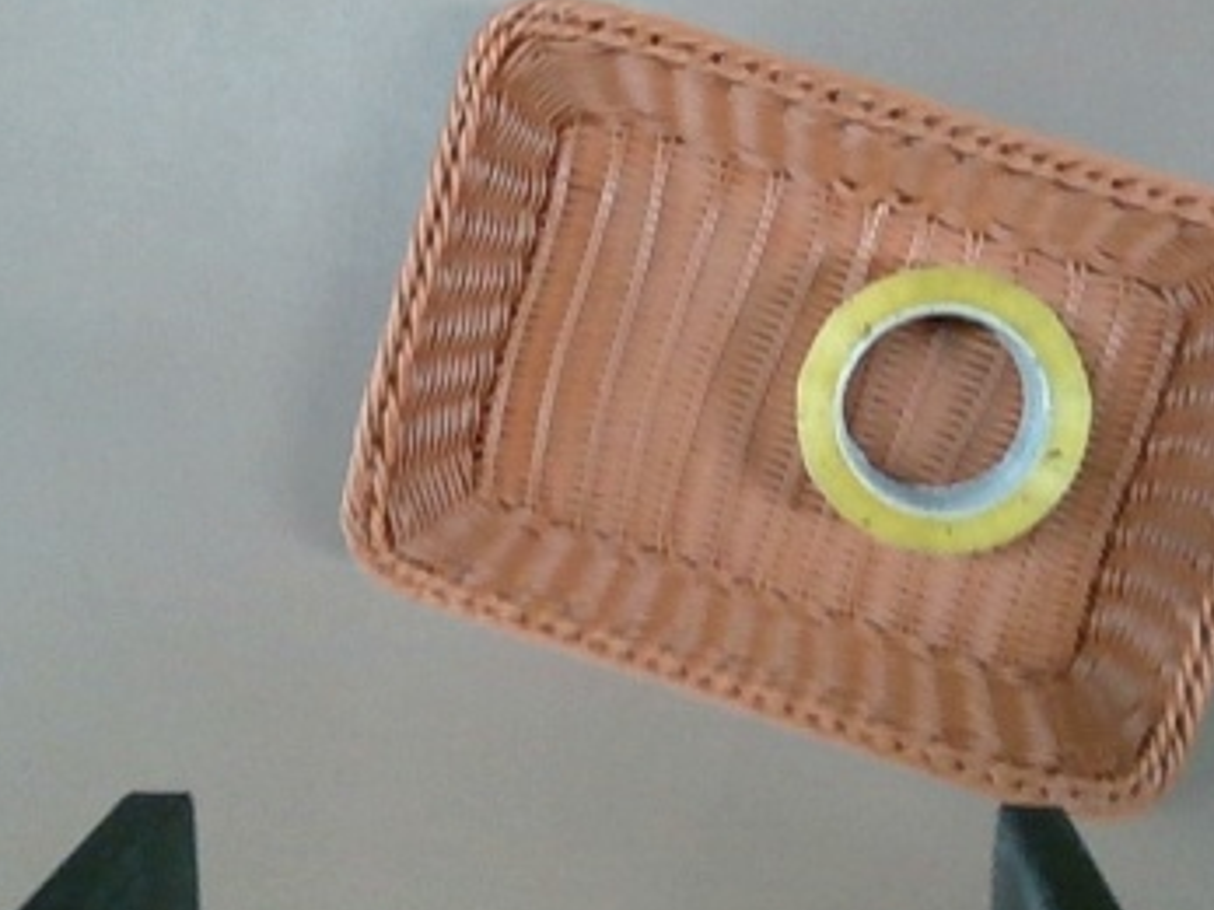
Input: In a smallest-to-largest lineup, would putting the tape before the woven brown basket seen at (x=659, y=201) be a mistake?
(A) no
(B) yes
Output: (A)
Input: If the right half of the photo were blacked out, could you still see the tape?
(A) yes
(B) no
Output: (B)
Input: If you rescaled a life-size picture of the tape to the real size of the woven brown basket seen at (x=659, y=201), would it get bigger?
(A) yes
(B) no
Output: (A)
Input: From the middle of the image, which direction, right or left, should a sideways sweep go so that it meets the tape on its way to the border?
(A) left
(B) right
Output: (B)
